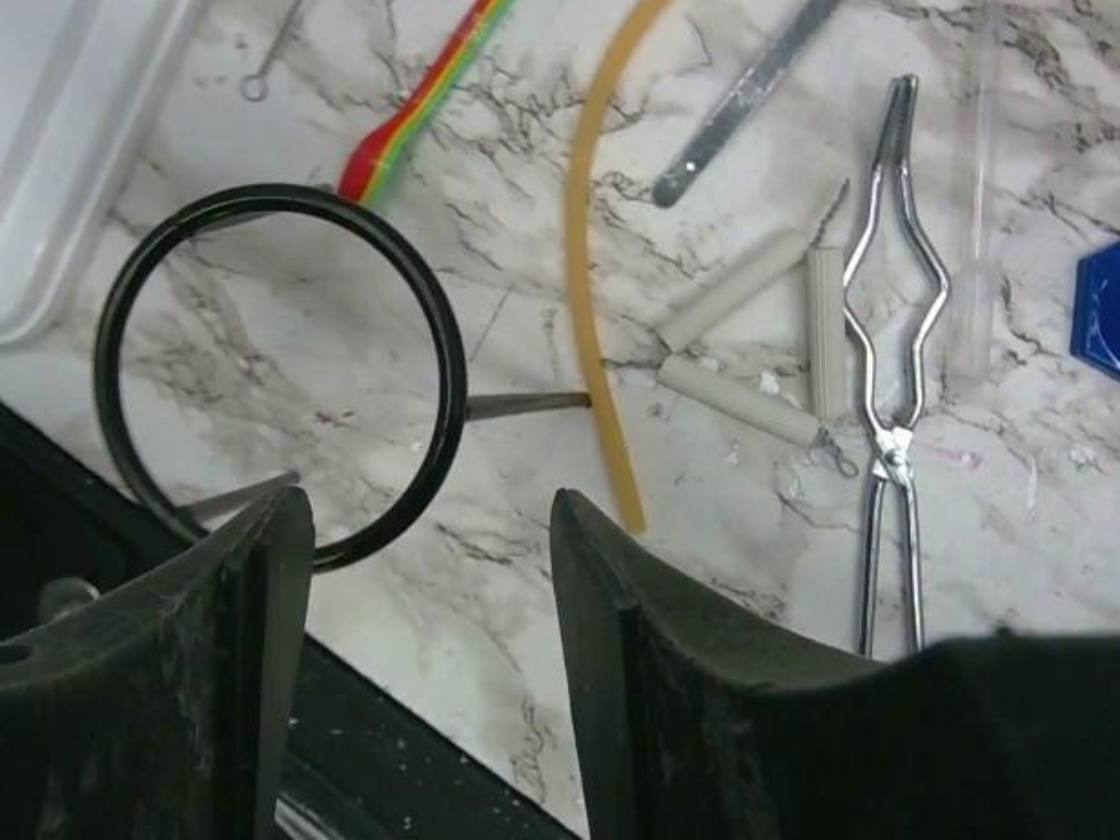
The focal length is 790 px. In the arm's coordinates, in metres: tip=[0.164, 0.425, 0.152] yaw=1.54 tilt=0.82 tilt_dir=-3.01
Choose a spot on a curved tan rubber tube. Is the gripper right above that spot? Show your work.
Curved tan rubber tube: pixel (578, 252)
Spot straight below the gripper: (442, 495)
Offset right in the image ~ 0.025 m
Offset up in the image ~ 0.063 m
Image right, in the arm's axes = (cos(yaw), sin(yaw)) = (cos(1.54), sin(1.54)) = (0.031, 1.000)
Image up, in the arm's axes = (-sin(yaw), cos(yaw)) = (-1.000, 0.031)
Move = offset right * image right + offset up * image up = 0.025 * (0.031, 1.000) + 0.063 * (-1.000, 0.031) = (-0.062, 0.027) m
Goal = tip + move = (0.164, 0.425) + (-0.062, 0.027) = (0.102, 0.452) m
Distance to move = sqrt((-0.062)**2 + 0.027**2) = 0.068 m
Lined up (within 0.02 m)? 0.068 >= 0.02, so no
